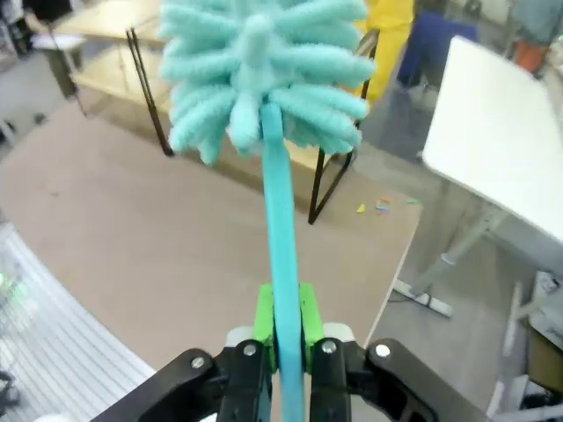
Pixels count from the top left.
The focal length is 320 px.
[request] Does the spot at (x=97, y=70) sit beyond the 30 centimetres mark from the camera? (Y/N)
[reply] Y
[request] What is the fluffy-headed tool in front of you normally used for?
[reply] It is normally used for wiping dust off surfaces.
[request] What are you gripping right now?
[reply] The handle of a teal duster
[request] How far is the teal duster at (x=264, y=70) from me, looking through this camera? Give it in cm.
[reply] 9.6 centimetres
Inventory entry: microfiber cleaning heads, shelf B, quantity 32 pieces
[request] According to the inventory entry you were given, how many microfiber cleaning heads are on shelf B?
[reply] The entry lists 32 pieces.
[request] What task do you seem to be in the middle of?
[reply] I seem to be holding up a duster, perhaps to move it or clean with it.
